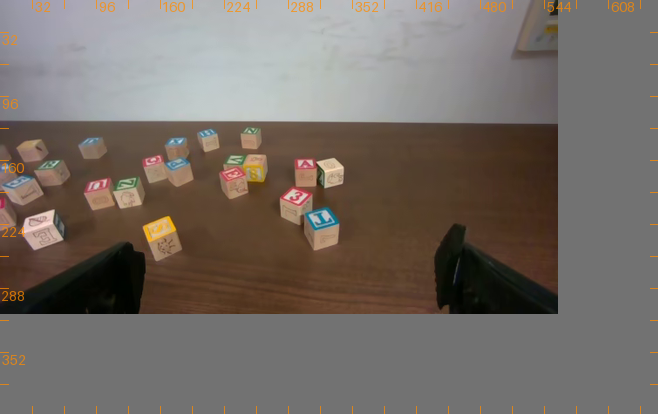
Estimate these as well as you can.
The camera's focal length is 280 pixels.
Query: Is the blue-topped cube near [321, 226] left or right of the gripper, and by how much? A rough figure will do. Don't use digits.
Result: right by five centimetres
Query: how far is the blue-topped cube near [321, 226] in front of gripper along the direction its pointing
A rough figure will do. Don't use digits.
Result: seventeen centimetres
